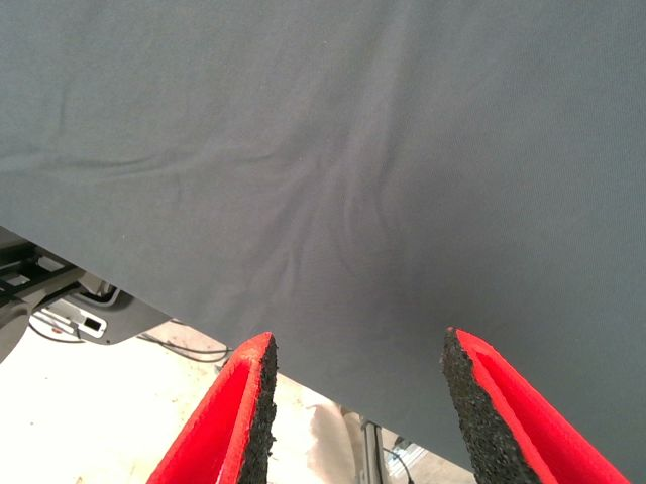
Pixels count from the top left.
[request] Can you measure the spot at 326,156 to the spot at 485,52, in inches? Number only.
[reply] 4.0
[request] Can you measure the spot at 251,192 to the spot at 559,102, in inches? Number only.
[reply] 7.3
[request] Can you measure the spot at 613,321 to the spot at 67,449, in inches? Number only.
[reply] 73.5
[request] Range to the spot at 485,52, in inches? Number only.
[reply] 8.2
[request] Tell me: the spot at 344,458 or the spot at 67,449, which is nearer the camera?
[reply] spot at 344,458
